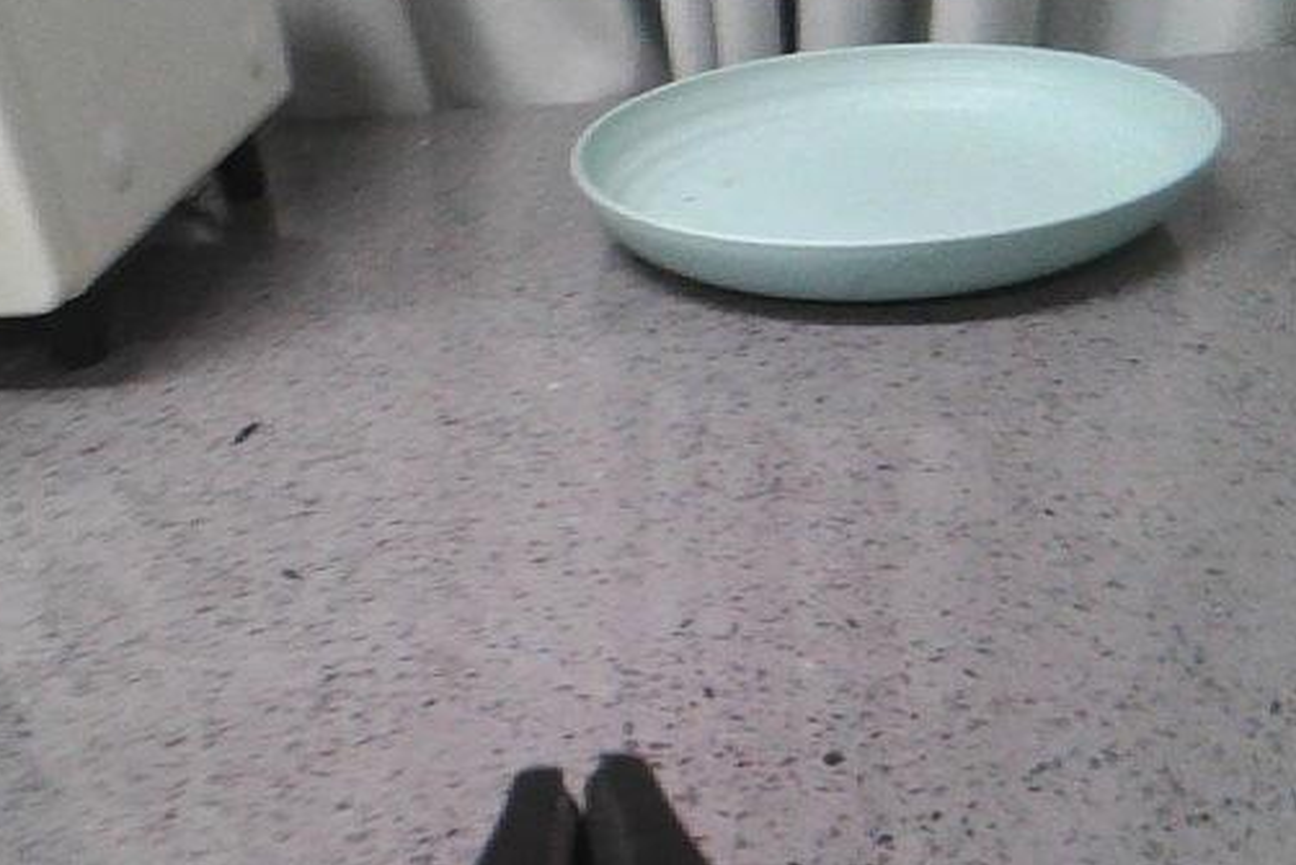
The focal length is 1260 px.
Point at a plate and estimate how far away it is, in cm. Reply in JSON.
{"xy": [879, 171], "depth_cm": 45.3}
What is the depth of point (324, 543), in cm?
29.3
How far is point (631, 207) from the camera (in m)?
0.440
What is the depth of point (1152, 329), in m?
0.339
